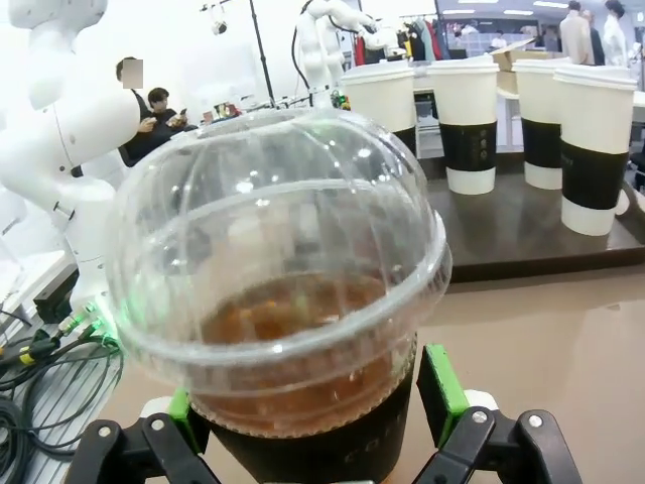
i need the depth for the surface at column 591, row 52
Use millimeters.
About 3195 millimeters.
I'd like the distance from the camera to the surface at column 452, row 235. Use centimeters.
It's 36.1 centimeters away.
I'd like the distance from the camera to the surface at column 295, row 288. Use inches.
3.3 inches.
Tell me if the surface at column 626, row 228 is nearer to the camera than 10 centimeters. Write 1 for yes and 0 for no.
0
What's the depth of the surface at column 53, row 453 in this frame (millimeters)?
The surface at column 53, row 453 sits about 335 millimeters away.
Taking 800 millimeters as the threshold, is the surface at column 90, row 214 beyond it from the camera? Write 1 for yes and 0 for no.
0
